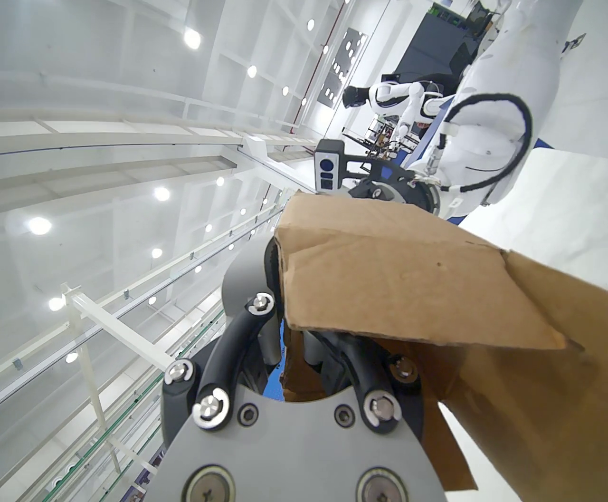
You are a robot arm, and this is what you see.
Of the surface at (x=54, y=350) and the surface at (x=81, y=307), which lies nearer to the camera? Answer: surface at (x=81, y=307)
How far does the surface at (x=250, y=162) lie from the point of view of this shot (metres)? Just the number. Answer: 5.42
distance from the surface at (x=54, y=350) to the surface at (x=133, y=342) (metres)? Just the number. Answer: 1.85
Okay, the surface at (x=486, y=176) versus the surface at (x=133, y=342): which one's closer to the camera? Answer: surface at (x=486, y=176)
